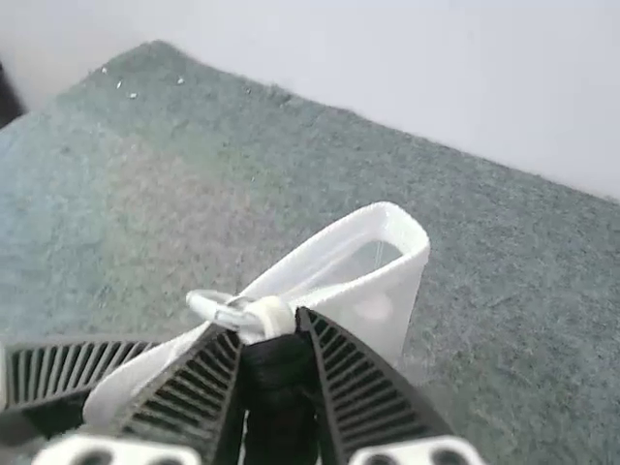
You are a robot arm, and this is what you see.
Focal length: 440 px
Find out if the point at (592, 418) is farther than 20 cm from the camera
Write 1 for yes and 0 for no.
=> 1
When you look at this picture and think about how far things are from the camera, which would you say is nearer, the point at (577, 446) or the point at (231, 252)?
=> The point at (577, 446)
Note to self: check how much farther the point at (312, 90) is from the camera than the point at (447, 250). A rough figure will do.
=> ~19 cm
